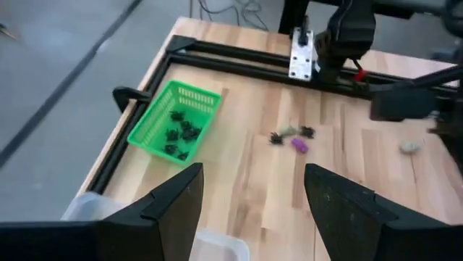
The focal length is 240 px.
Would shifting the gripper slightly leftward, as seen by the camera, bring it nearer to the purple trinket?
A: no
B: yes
A: no
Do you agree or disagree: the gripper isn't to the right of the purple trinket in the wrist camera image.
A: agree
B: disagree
A: agree
